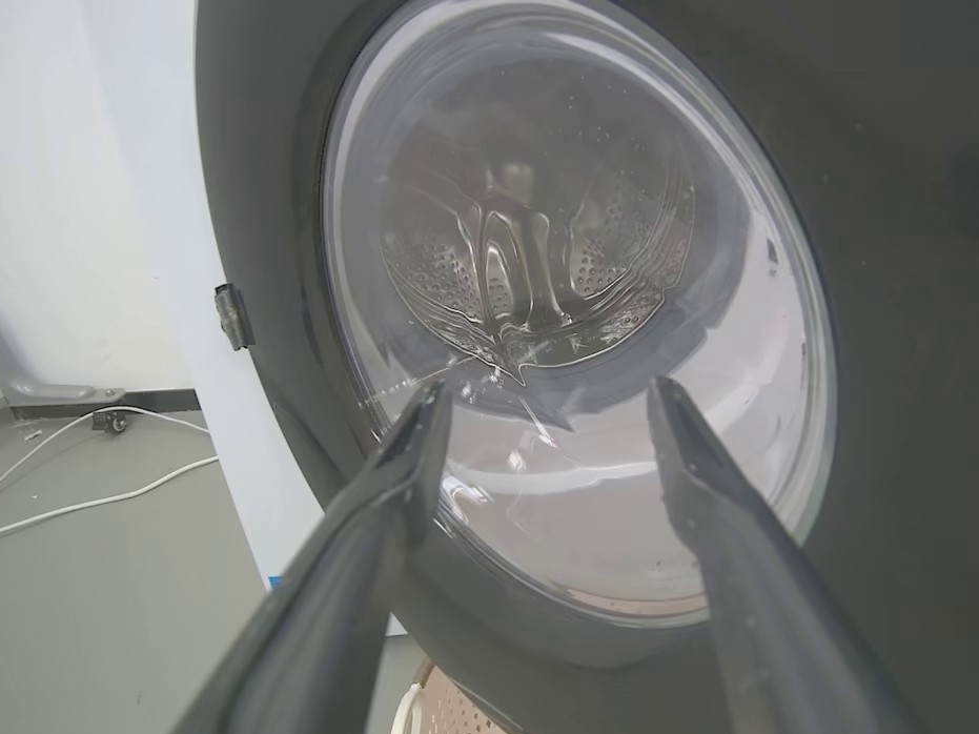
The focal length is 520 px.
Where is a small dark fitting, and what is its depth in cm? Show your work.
Position in the image: (233, 314)
Edge pixels: (223, 284), (242, 348)
Span in pixels = √((242 - 223)² + (348 - 284)²) = 67 px
Real span ≈ 4.8 cm
Distance from the camera = focal length × real span / span in pixels = 520 × 4.8 / 67 = 37.3 cm
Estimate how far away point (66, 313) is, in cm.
93.8
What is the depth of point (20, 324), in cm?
93.2
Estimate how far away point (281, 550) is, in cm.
52.2
